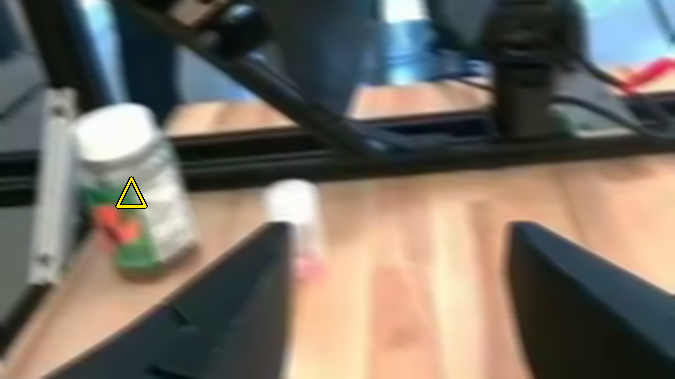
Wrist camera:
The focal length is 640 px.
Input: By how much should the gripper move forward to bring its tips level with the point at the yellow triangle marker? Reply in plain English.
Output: 27.7 centimeters ahead.
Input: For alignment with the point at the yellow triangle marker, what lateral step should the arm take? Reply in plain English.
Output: Best guess: 15.6 centimeters left.
